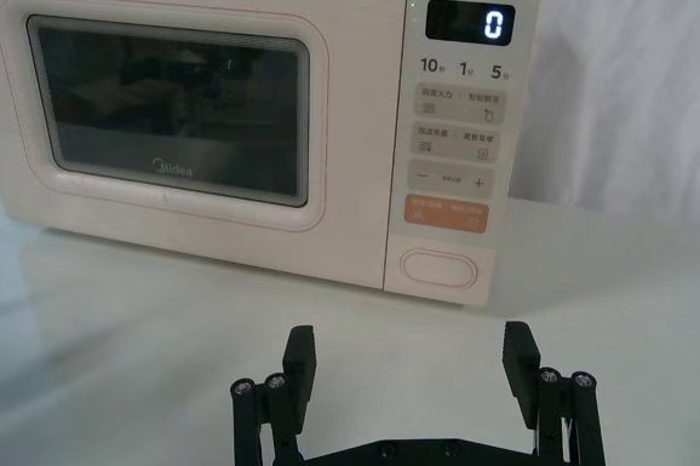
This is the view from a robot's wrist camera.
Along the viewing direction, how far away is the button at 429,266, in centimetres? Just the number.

36.1

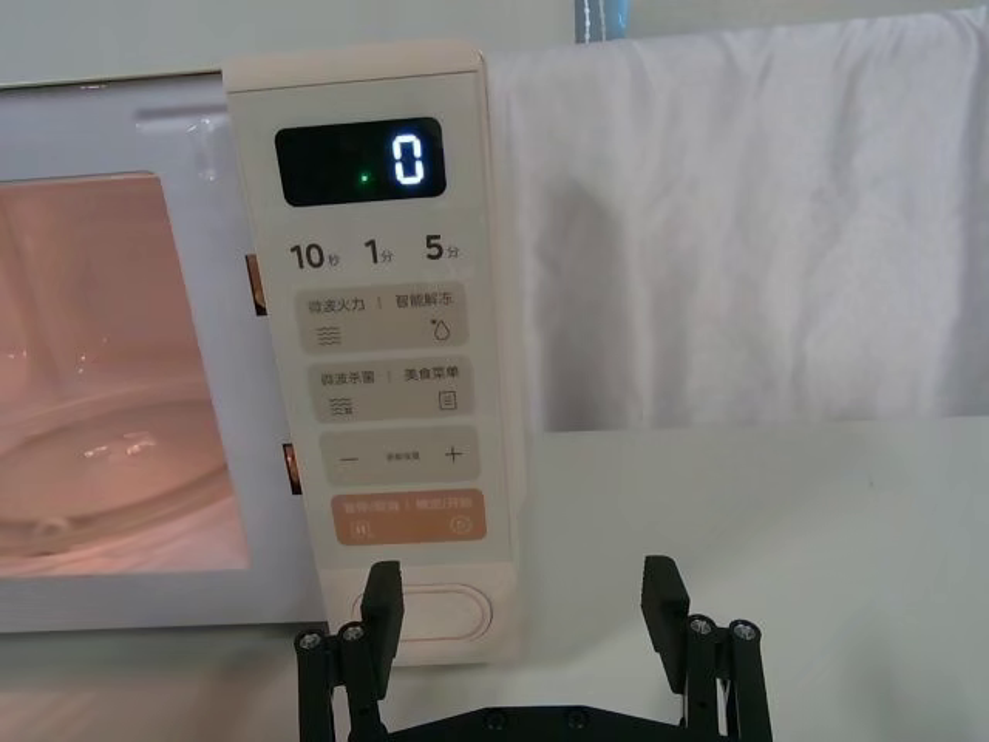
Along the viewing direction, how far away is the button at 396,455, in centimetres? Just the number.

22.8

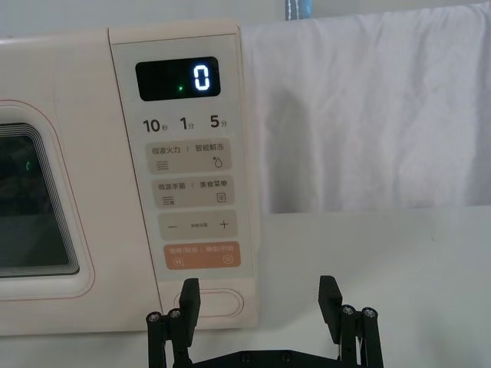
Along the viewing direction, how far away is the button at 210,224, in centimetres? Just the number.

22.7

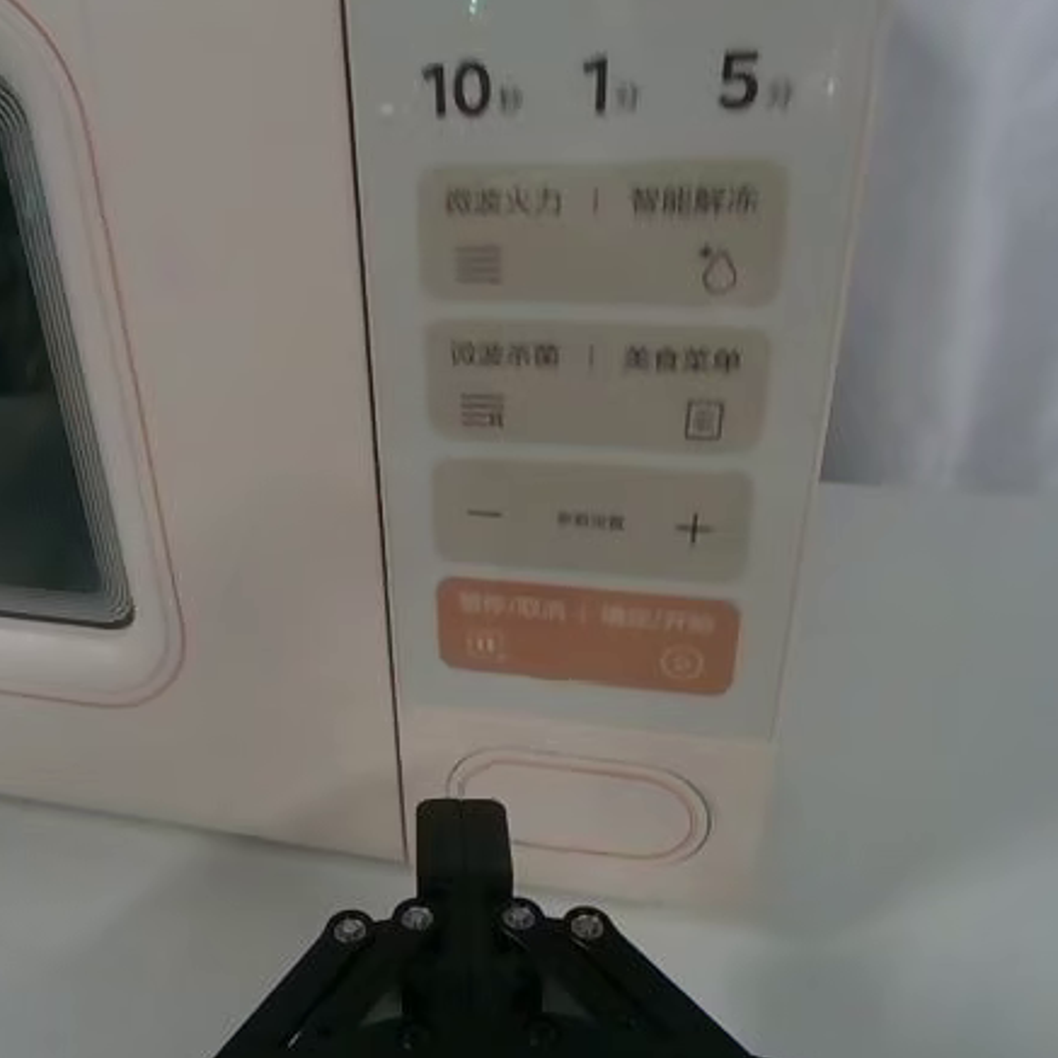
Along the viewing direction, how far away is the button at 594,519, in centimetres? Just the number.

18.0

